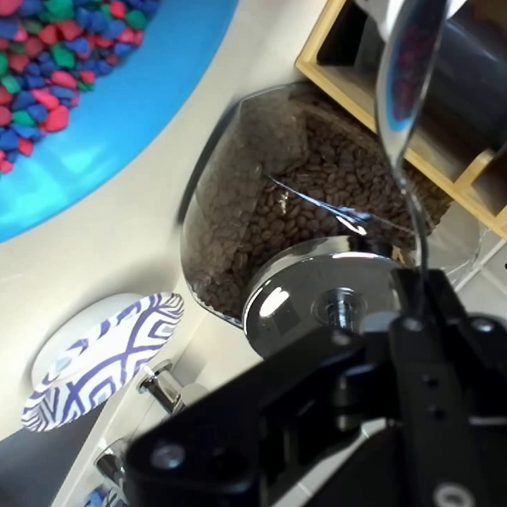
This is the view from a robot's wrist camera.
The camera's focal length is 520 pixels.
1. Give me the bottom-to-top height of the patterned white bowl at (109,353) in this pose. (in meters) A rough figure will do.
I'd say 0.04 m.
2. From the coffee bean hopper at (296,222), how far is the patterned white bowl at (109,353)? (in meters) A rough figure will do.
They're about 0.26 m apart.
